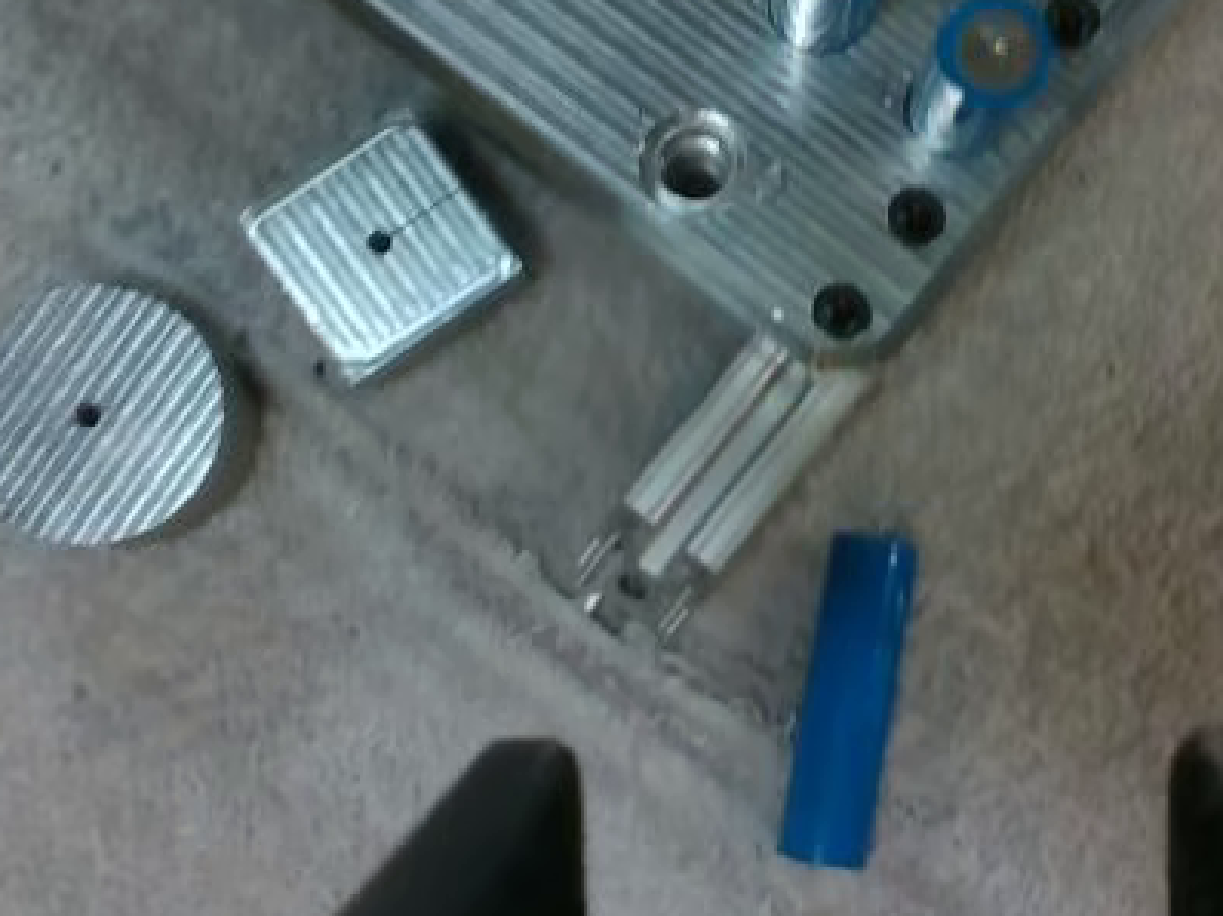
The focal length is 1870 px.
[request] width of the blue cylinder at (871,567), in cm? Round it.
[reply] 2
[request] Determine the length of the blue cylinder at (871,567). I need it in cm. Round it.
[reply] 6
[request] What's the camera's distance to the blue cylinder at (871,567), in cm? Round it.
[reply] 37
